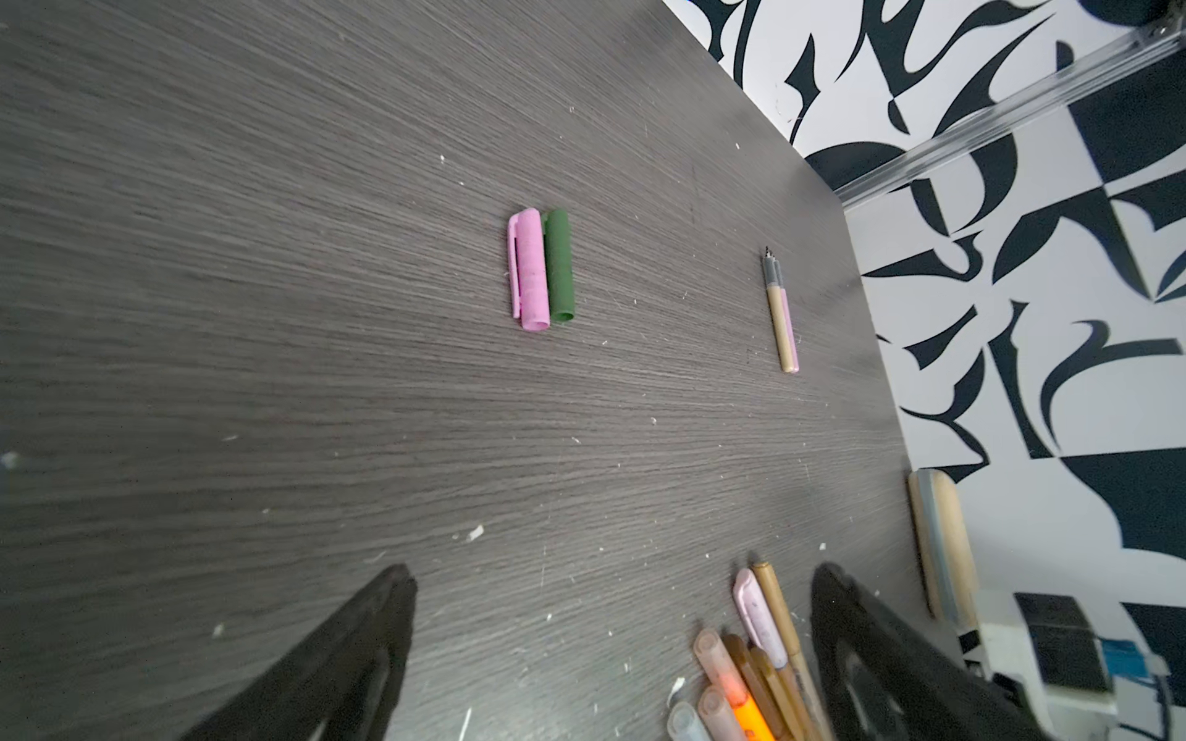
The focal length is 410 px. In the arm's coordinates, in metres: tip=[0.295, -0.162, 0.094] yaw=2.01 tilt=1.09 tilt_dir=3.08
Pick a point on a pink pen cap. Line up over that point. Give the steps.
Pink pen cap: at (525, 230)
Where the gripper would land: (447, 579)
Gap right in the image: about 0.009 m
Gap up in the image: about 0.144 m
Image right, in the arm's axes = (cos(yaw), sin(yaw)) = (cos(2.01), sin(2.01)) = (-0.425, 0.905)
Image up, in the arm's axes = (-sin(yaw), cos(yaw)) = (-0.905, -0.425)
Move = gap right * image right + gap up * image up = 0.009 * (-0.425, 0.905) + 0.144 * (-0.905, -0.425) = (-0.134, -0.053) m
New position = tip + move = (0.295, -0.162) + (-0.134, -0.053) = (0.161, -0.215) m
Length of the move = sqrt((-0.134)^2 + (-0.053)^2) = 0.144 m
Lined up before moving (within 0.02 m)? 0.144 >= 0.02, so no
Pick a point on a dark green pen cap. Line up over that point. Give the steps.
Dark green pen cap: at (558, 245)
Where the gripper would land: (447, 579)
Gap right in the image: about 0.028 m
Gap up in the image: about 0.144 m
Image right, in the arm's axes = (cos(yaw), sin(yaw)) = (cos(2.01), sin(2.01)) = (-0.425, 0.905)
Image up, in the arm's axes = (-sin(yaw), cos(yaw)) = (-0.905, -0.425)
Move = gap right * image right + gap up * image up = 0.028 * (-0.425, 0.905) + 0.144 * (-0.905, -0.425) = (-0.142, -0.036) m
New position = tip + move = (0.295, -0.162) + (-0.142, -0.036) = (0.153, -0.198) m
Length of the move = sqrt((-0.142)^2 + (-0.036)^2) = 0.146 m
Lined up before moving (within 0.02 m)? 0.146 >= 0.02, so no
